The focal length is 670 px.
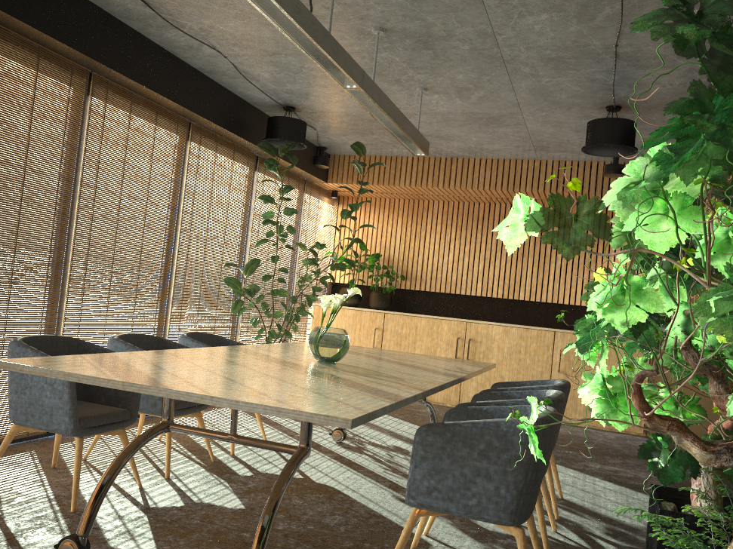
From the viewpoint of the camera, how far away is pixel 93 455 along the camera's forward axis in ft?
16.7

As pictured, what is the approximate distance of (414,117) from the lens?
7518mm

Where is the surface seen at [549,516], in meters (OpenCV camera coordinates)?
(1.20, 1.59, 4.40)

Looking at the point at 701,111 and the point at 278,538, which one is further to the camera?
the point at 278,538

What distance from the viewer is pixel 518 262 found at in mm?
10032

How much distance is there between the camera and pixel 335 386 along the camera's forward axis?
3.45 meters

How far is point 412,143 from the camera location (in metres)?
6.23

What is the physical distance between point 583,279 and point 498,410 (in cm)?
674

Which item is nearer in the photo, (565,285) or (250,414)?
(250,414)

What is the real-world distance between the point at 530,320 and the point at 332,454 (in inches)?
200

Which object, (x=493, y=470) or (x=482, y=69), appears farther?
(x=482, y=69)

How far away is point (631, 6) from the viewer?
4.42 m

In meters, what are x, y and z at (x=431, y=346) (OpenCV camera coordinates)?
(0.94, 1.05, 9.75)

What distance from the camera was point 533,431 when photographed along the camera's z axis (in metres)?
1.41

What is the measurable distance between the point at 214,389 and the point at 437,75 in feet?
13.5

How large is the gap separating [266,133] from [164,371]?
4702 mm

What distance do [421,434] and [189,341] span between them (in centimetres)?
314

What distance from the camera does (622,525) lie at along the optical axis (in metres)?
4.72

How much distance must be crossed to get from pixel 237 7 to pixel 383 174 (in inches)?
187

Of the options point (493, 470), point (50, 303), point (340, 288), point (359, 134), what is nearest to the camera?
point (493, 470)

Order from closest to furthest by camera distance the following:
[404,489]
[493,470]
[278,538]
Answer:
[493,470]
[278,538]
[404,489]

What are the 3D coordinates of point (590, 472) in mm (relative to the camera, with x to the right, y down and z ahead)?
(2102, 1859, 6298)

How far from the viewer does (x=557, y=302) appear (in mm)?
10001
